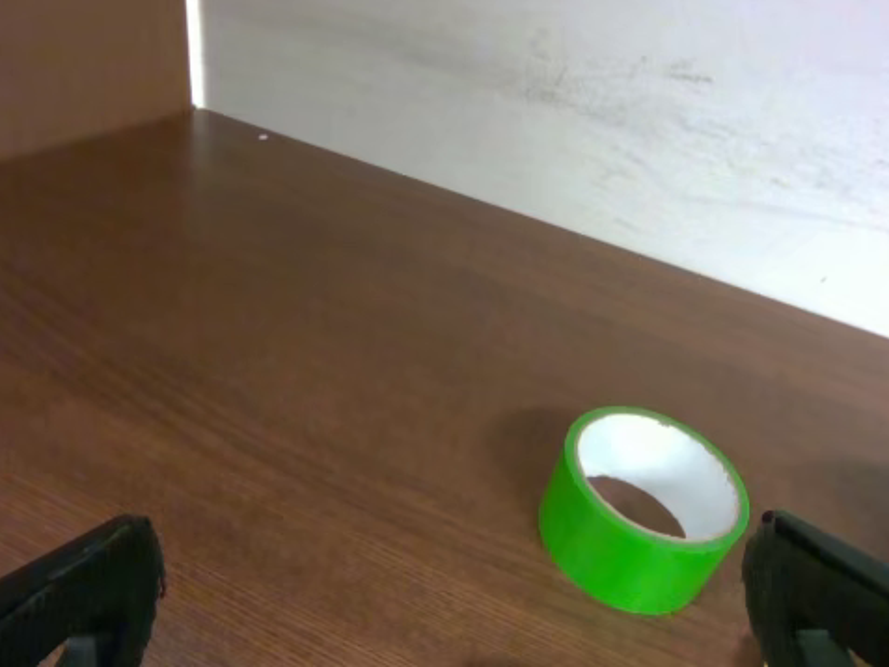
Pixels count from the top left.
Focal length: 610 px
(1) the green roll at <638, 567> how wide
1. 2 inches 2. 3 inches 3. 5 inches 4. 7 inches
Solution: 2
